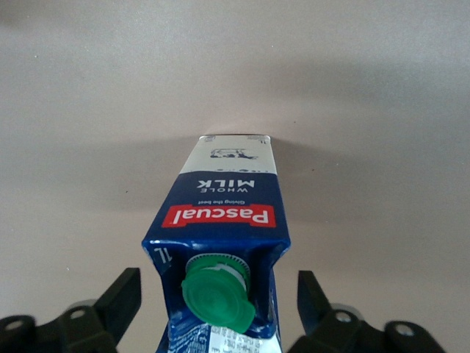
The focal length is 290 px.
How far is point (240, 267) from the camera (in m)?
0.127
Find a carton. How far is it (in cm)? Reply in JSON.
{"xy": [219, 212], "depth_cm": 14.7}
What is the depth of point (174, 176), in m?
0.322
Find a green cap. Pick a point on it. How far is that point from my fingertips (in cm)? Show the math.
Where the fingertips would meet: at (219, 287), depth ≈ 16.4 cm
Green cap: at (218, 295), depth ≈ 12.2 cm
Forward = object depth - fingertip depth = 12.2 - 16.4 = -4.2 cm
Right of the fingertips ≈ 0.2 cm
Down from the fingertips ≈ -1.2 cm
Total distance = √(forward² + right² + down²) = √((-4.2)² + 0.2² + (-1.2)²) = 4.4 cm
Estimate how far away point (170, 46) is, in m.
0.269
